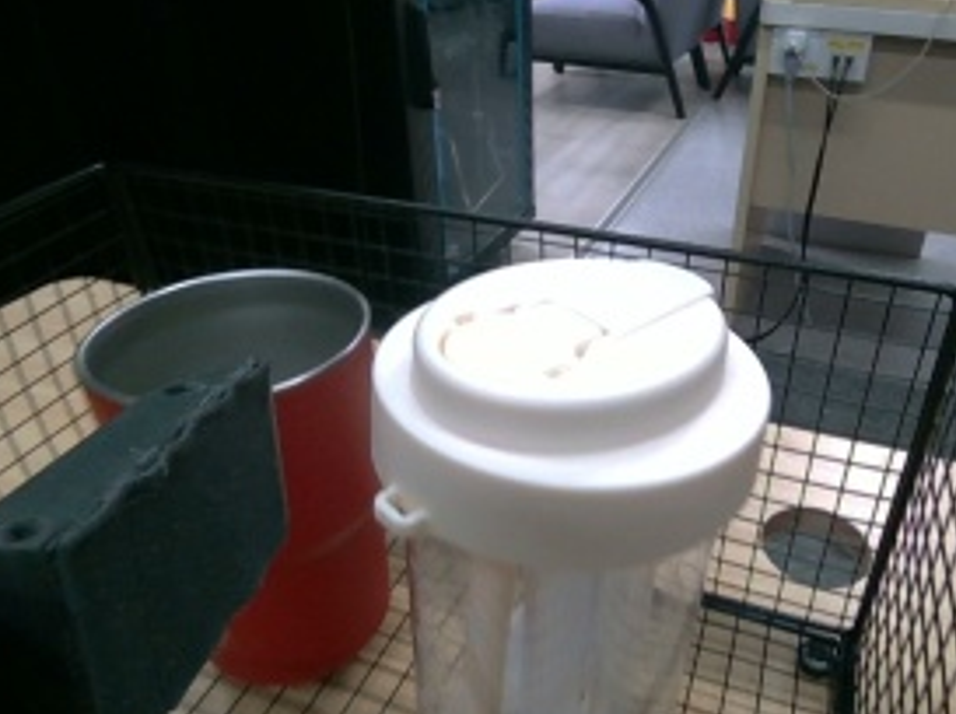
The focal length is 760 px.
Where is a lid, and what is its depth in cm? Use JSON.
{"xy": [572, 390], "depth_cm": 13.7}
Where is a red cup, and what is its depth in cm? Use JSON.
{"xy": [281, 316], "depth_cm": 27.3}
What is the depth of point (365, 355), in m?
0.244
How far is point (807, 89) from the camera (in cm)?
139.7
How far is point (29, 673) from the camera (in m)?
0.058
